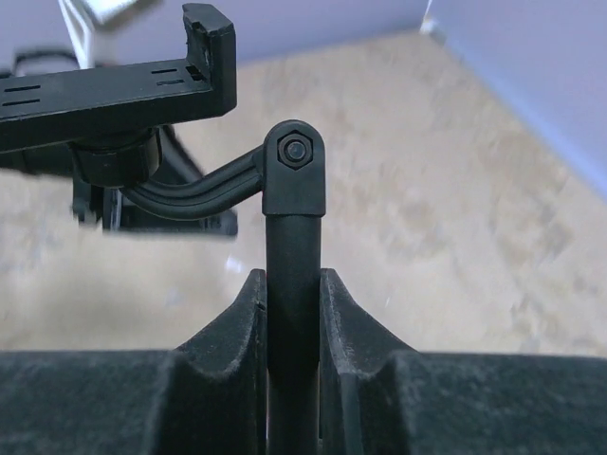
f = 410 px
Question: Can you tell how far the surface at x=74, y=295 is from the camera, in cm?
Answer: 39.8cm

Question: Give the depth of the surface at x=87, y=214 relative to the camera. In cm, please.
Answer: 24.6cm

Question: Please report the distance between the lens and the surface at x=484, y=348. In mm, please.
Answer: 394mm

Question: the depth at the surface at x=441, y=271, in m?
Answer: 0.440m

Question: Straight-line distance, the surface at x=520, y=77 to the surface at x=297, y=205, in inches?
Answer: 24.6in

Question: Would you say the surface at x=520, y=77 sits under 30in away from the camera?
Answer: yes

